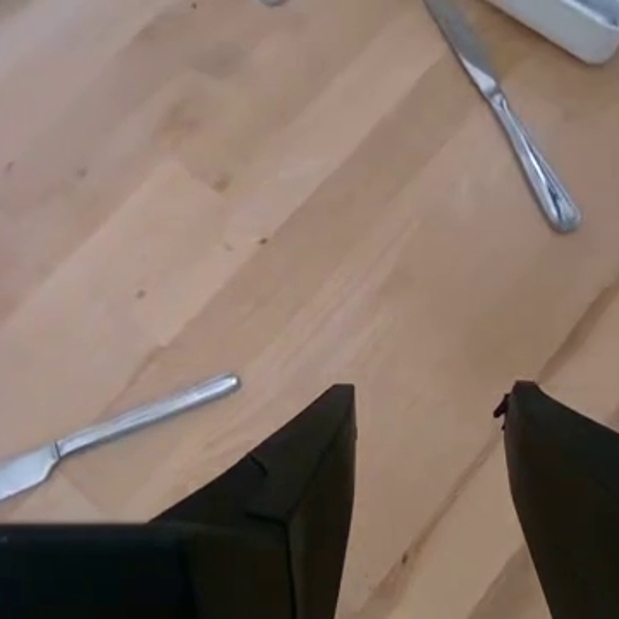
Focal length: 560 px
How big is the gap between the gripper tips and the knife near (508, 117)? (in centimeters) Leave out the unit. 33
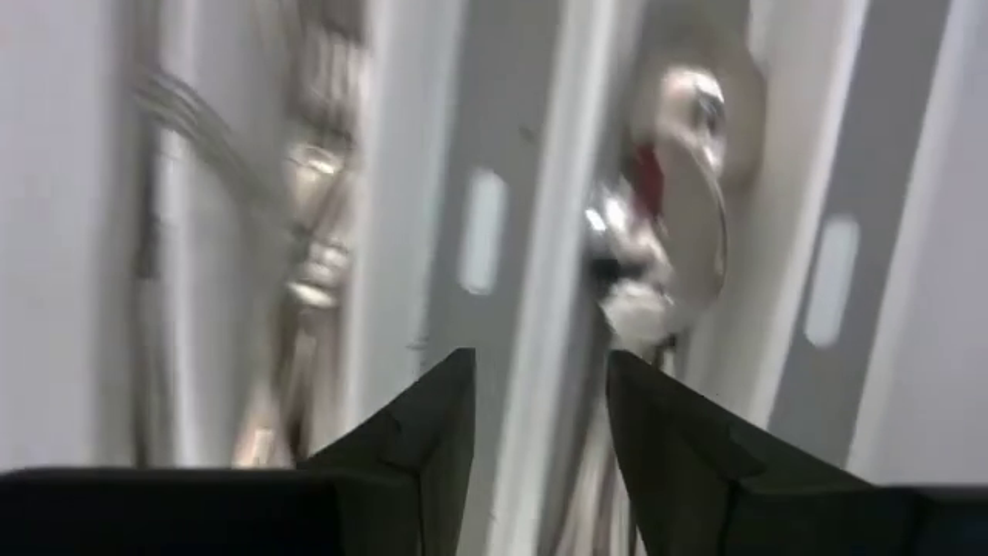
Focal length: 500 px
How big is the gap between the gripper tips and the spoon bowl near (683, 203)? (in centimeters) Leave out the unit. 6
